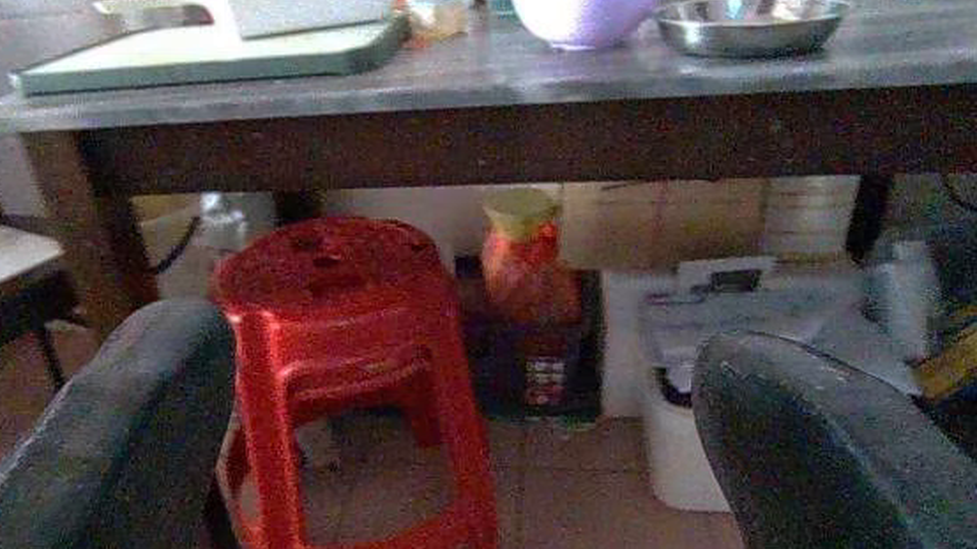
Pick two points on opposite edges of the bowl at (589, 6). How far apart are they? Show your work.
Physical size ≈ 12.4 cm
Edges: (516, 12), (659, 1)
Size in the image = √((659 - 516)² + (12 - 1)²) = 143 px
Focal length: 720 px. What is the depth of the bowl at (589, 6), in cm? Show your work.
Depth = focal length × physical size / size in the image = 720 × 12.4 / 143 = 62.4 cm
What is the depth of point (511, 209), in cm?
117.0
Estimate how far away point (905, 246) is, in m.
1.08
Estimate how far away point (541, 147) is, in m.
0.61
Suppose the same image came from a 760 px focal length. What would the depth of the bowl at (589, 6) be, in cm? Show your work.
Depth = focal length × physical size / size in the image = 760 × 12.4 / 143 = 65.9 cm
